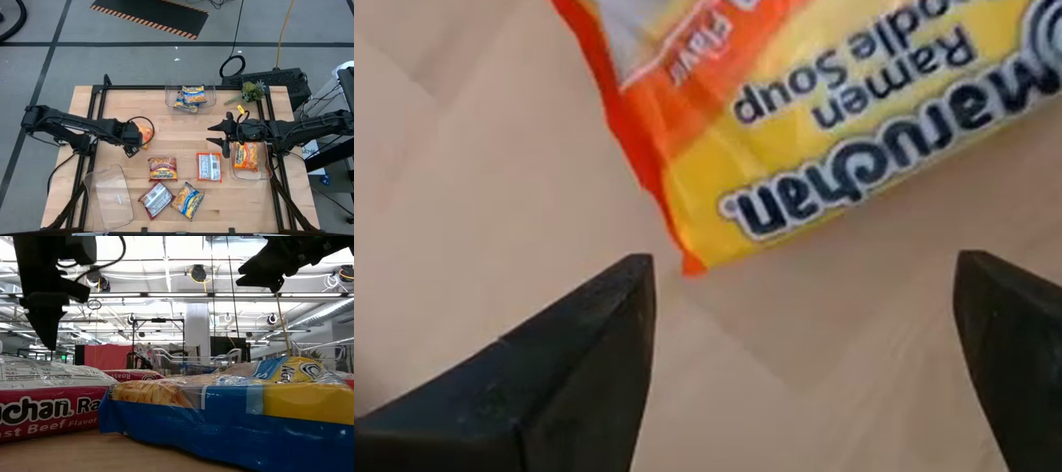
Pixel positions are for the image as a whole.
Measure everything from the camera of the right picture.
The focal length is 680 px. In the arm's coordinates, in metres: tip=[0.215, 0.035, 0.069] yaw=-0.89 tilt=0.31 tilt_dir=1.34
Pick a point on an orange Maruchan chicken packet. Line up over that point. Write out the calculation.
Orange Maruchan chicken packet: at (849, 30)
Going straight down, the gripper lands at: (834, 224)
Gap right in the picture ≈ 0.003 m
Gap up in the picture ≈ 0.044 m
Picture right, in the arm's axes = (cos(yaw), sin(yaw)) = (cos(-0.89), sin(-0.89)) = (0.629, -0.777)
Picture up, in the arm's axes = (-sin(yaw), cos(yaw)) = (0.777, 0.629)
Move = gap right × picture right + gap up × picture up = 0.003 × (0.629, -0.777) + 0.044 × (0.777, 0.629) = (0.036, 0.025) m
Goal = tip + move = (0.215, 0.035) + (0.036, 0.025) = (0.251, 0.060) m
Length of the move = √(0.036² + 0.025²) = 0.044 m
Lined up already (within 0.02 m)? 0.044 ≥ 0.02, so no
